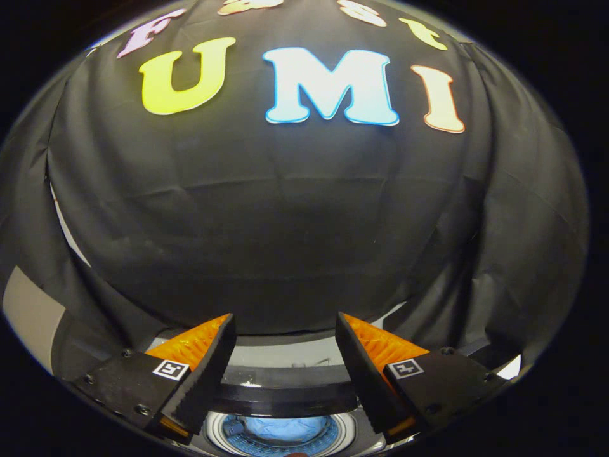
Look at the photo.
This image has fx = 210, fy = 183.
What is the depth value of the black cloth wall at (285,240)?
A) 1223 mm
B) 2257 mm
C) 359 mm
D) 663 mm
D)
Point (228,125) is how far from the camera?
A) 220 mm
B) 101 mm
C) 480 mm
C)
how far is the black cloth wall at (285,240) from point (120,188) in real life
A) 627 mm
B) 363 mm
A)
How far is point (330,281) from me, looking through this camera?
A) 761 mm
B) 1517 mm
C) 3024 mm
A)
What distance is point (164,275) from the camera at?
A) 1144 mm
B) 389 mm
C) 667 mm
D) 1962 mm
C)
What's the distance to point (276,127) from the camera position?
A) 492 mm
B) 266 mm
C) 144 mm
A)
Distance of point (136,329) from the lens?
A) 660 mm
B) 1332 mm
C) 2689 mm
A)
